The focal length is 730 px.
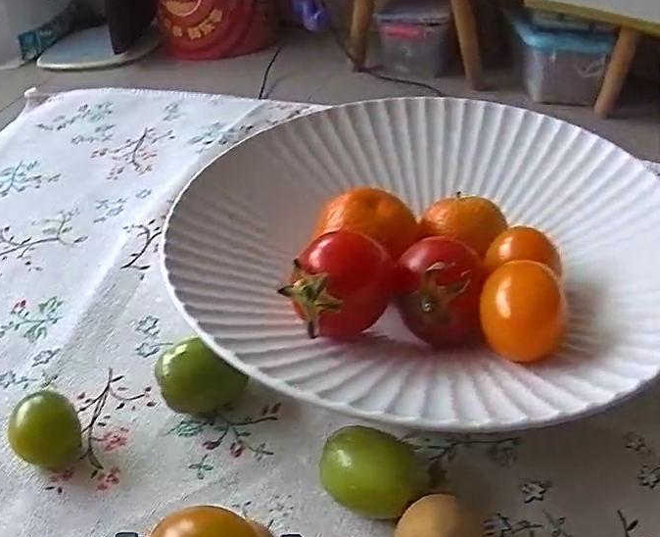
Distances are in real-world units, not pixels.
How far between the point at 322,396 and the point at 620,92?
1144 millimetres

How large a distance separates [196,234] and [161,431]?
7.8cm

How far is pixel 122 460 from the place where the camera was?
24.1 cm

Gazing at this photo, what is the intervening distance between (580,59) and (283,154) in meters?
0.96

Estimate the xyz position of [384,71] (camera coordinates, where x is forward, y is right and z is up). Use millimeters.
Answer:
(1278, 104, 354)

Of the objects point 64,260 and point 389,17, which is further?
point 389,17

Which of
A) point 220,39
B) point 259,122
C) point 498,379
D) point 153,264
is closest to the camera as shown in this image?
point 498,379

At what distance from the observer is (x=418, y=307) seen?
0.813ft

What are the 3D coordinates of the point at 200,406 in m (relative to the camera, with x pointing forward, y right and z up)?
(0.247, -0.045, -0.048)

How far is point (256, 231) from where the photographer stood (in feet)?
0.98

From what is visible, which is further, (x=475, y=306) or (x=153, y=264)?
(x=153, y=264)

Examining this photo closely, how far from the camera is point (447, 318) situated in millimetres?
247

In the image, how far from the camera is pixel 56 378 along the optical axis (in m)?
0.27

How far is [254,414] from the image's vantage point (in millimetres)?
256

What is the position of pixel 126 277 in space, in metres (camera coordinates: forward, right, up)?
(0.320, -0.091, -0.003)

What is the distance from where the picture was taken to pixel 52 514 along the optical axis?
0.22m

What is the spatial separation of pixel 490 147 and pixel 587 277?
0.09 m

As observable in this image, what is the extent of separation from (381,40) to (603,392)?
3.731ft

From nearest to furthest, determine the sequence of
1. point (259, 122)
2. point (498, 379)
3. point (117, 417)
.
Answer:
point (498, 379) < point (117, 417) < point (259, 122)

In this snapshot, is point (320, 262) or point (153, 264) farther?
point (153, 264)

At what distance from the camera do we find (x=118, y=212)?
14.42 inches

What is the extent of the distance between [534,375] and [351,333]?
0.06 metres

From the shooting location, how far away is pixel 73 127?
455 mm
